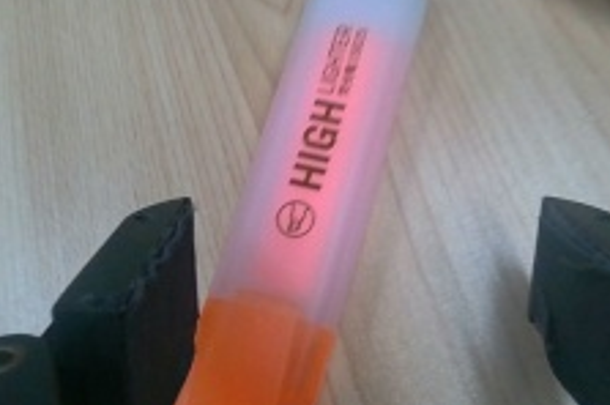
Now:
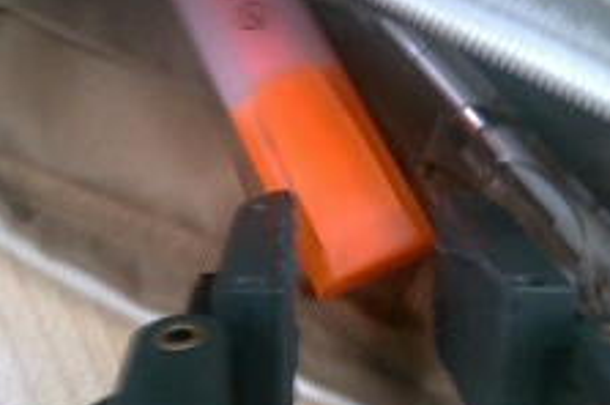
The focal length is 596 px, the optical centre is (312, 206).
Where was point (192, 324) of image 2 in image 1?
on the gripper
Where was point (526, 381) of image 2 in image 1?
on the gripper
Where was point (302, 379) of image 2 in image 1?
out of view
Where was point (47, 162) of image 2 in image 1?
out of view
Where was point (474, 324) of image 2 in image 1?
on the gripper
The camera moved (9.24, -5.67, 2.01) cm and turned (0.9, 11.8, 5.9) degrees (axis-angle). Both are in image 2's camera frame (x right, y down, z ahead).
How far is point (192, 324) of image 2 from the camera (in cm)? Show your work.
Match in image 1: it moves with the camera, so can't triangulate
Depth by eye ≈ 7.1 cm
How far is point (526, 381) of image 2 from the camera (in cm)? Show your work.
Match in image 1: it moves with the camera, so can't triangulate
Depth by eye ≈ 7.4 cm
